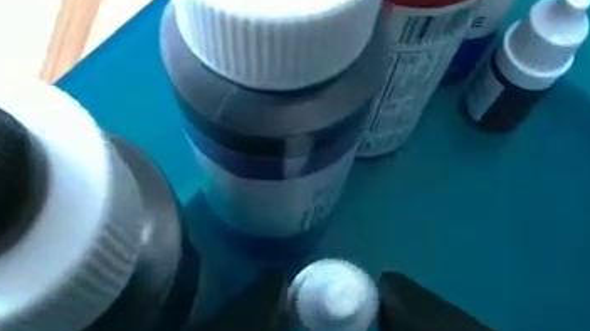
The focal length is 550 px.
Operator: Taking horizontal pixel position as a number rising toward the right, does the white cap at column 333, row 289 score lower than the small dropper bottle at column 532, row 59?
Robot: yes
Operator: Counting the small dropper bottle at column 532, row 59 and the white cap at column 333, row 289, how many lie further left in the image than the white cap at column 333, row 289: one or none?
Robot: none
